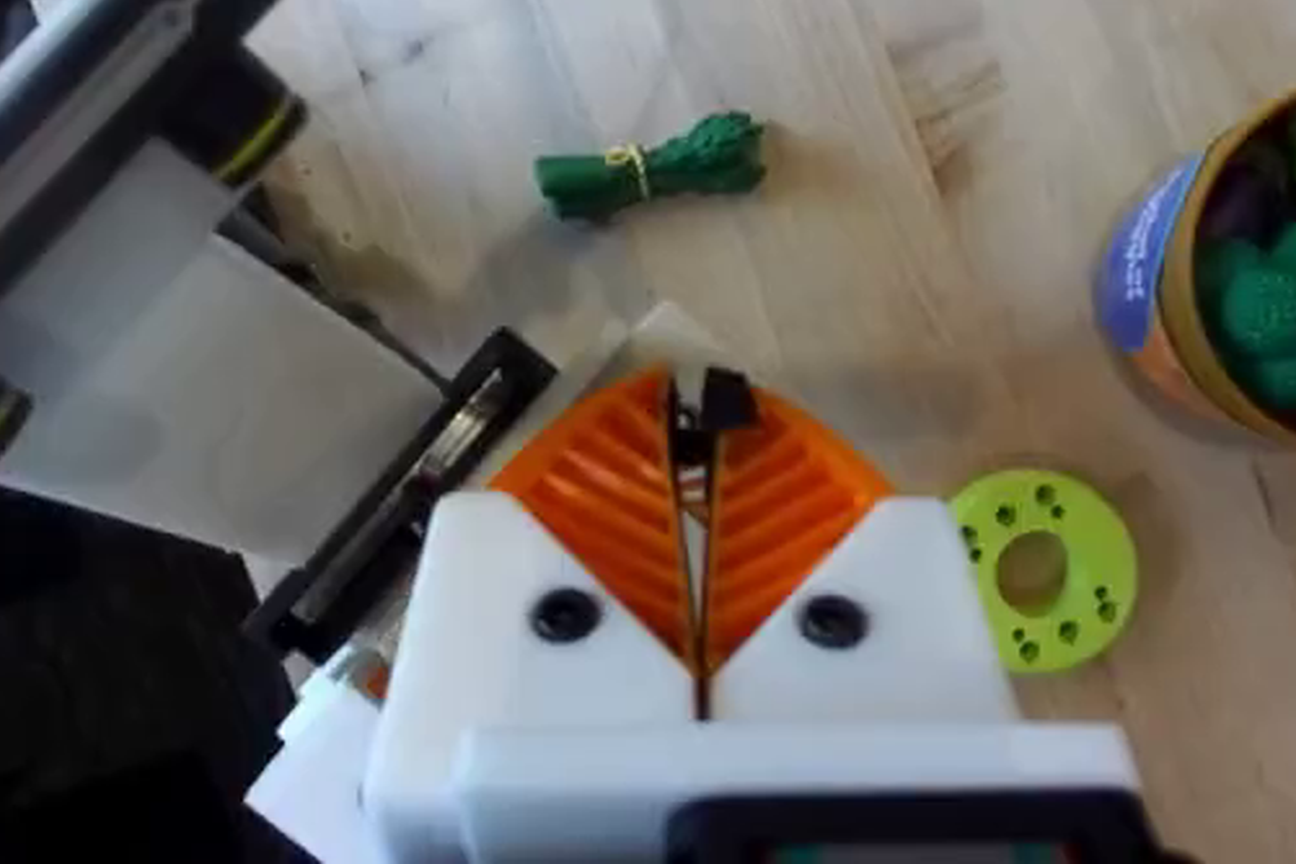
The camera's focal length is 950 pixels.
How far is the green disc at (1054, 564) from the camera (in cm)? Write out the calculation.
Real size ≈ 8.8 cm
Edge pixels: (1024, 468), (1085, 661)
Size in the image = sqrt((1085 - 1024)^2 + (661 - 468)^2) = 202 px
Depth = focal length * real size / size in the image = 950 * 8.8 / 202 = 41.4 cm
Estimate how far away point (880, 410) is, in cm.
43.3
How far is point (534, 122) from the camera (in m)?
0.435
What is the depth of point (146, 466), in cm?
18.3
